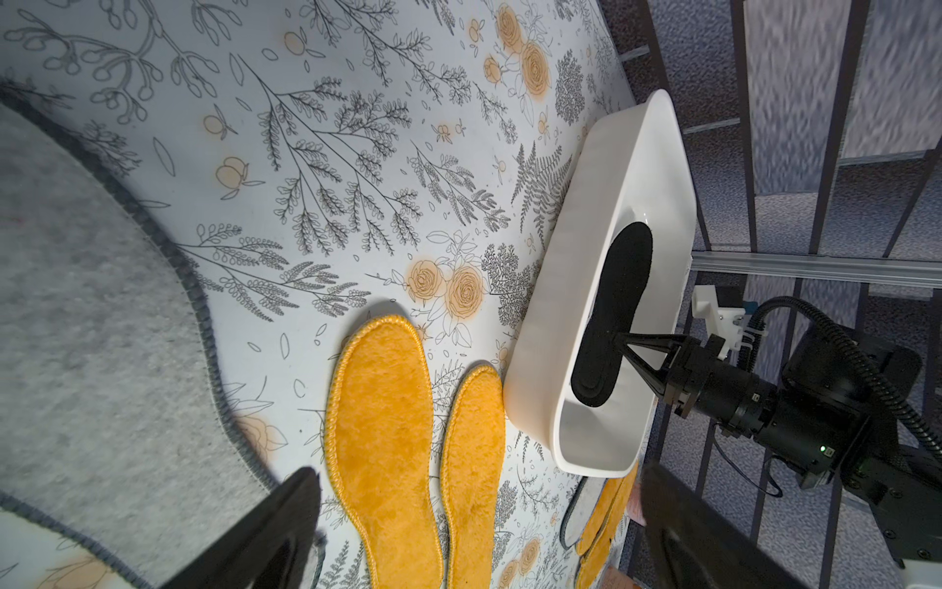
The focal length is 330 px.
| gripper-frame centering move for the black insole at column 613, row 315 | Right 7.1 inches / down 5.2 inches |
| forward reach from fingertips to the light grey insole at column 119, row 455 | 1.1 inches |
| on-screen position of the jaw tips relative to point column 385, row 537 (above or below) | Above |
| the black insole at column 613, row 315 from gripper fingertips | 15.0 inches |
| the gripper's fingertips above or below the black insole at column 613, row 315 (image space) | Below |
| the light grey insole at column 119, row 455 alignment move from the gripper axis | Left 5.5 inches / down 1.0 inches |
